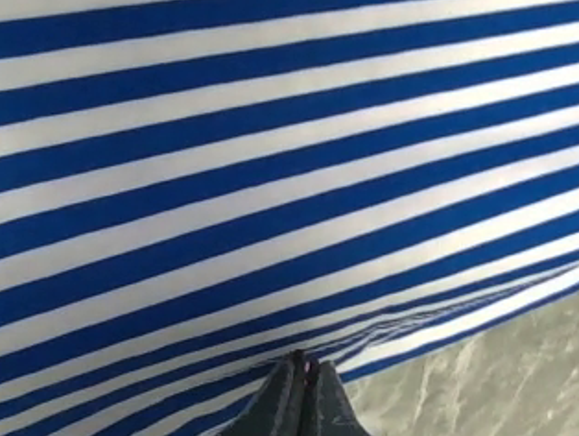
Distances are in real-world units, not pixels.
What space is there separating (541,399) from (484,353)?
43 millimetres

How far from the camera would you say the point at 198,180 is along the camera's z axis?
0.133 metres

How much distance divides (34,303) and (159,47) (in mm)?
49

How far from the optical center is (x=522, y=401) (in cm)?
22.2

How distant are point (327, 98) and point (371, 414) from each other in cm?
8.9

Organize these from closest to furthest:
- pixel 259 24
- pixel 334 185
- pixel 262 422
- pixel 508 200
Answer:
pixel 262 422, pixel 259 24, pixel 334 185, pixel 508 200

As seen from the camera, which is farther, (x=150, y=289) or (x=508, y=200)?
(x=508, y=200)

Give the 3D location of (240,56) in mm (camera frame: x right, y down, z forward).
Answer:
(-8, -27, 128)

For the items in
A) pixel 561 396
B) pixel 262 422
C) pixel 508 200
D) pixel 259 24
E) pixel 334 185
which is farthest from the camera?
pixel 561 396

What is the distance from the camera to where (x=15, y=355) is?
0.129 metres

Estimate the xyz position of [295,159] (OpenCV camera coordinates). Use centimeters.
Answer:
(0.1, -1.1, 14.1)

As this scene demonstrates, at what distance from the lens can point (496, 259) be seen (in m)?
0.182

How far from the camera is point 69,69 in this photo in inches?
4.55

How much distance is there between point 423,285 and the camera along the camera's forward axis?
0.172 metres

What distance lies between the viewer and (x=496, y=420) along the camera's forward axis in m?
0.219

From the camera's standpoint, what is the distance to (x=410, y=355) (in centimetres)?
18.3

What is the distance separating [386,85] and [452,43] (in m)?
0.017

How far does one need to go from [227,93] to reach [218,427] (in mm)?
76

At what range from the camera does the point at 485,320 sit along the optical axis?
7.55 inches

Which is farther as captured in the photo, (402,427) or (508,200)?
(402,427)

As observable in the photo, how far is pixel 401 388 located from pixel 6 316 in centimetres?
10.4

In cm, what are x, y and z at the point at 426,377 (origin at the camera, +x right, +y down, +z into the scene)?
(3.7, 4.3, 19.2)
